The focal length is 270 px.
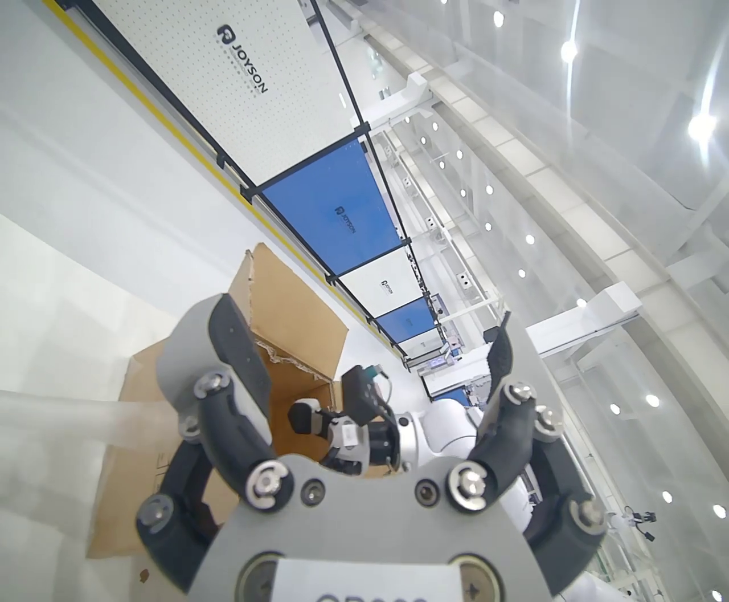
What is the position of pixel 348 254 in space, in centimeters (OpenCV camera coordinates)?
(-25.7, -55.8, 325.3)

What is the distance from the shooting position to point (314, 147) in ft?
7.062

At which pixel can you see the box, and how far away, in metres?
(285, 303), 0.440 metres

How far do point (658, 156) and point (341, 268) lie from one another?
5.817 meters

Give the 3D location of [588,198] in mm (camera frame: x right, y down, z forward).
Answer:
(4895, -2321, 5877)

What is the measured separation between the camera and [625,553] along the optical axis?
18.328ft

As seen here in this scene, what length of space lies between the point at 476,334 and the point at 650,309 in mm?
3508

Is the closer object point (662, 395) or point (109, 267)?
point (109, 267)

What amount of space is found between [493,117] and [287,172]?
7129 millimetres

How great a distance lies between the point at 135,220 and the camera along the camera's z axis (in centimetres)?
115.8

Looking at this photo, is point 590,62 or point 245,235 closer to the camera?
point 245,235

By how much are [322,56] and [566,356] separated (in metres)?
8.228

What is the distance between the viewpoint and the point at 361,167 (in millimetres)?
2398

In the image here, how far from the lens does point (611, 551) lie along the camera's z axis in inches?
226.55

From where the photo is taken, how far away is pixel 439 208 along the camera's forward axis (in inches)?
316.99

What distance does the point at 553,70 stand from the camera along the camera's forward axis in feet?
16.645

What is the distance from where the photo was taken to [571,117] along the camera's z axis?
5.328 meters
